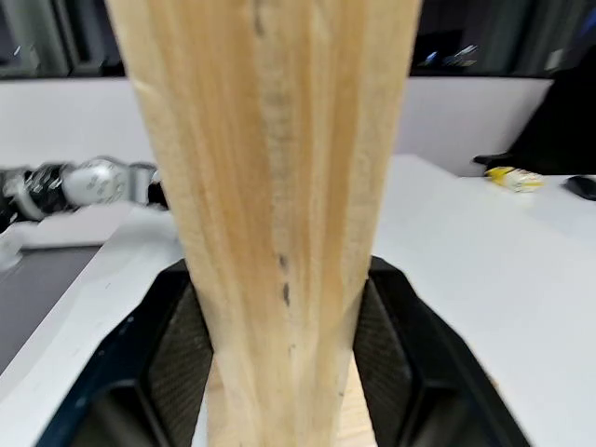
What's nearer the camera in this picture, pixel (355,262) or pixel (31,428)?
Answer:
pixel (355,262)
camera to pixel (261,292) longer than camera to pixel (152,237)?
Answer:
no
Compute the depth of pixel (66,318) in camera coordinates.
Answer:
32.5 cm
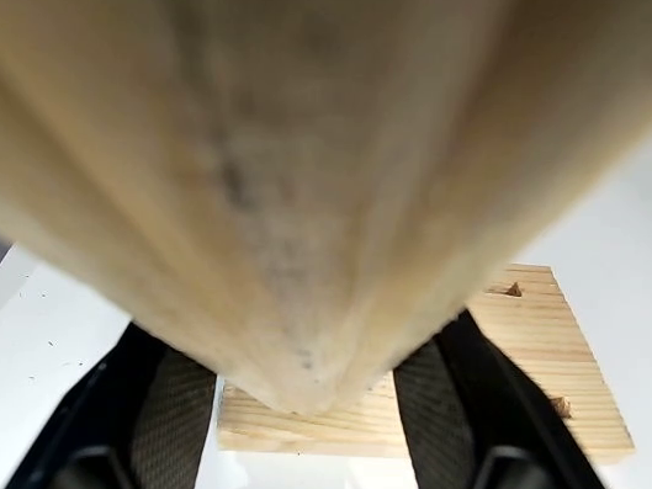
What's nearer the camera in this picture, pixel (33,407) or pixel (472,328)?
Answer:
pixel (472,328)
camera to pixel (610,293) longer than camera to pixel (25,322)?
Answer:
yes
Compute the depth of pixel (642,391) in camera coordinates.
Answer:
24.7 cm
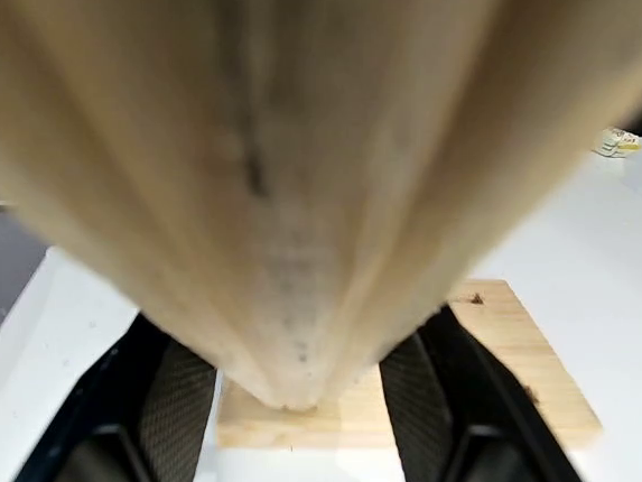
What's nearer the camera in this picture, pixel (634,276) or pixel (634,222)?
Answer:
pixel (634,276)
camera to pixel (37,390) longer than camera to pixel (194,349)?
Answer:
yes
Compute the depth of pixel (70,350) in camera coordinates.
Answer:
23.9 cm
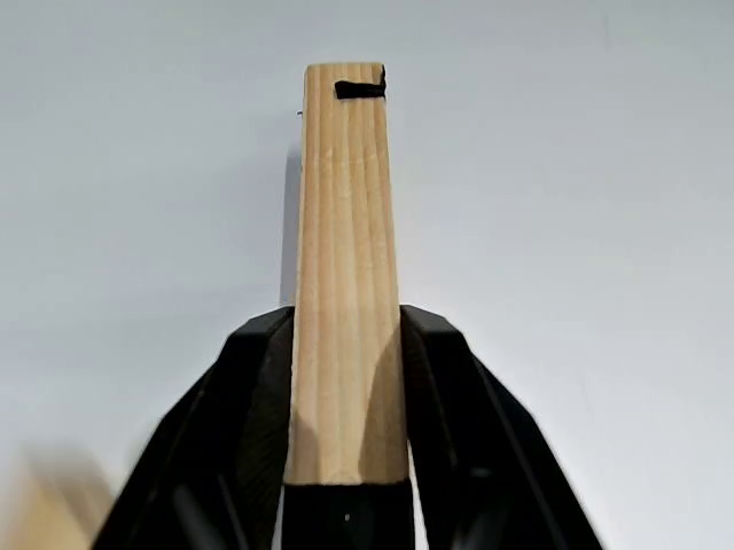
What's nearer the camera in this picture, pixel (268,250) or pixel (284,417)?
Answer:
pixel (284,417)
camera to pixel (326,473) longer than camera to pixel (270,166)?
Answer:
no
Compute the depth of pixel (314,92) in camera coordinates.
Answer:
12.5 cm
